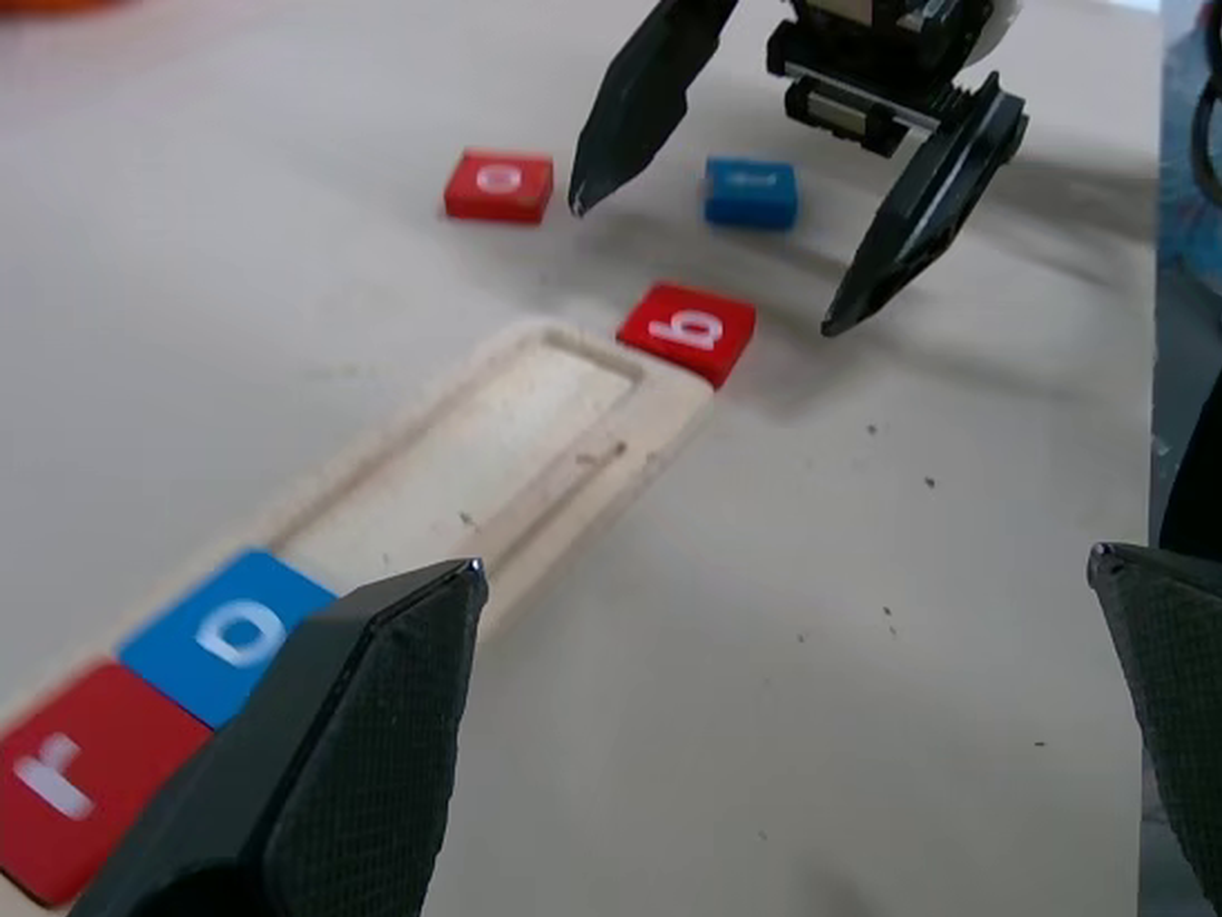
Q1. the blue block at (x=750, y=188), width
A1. 1.2 in

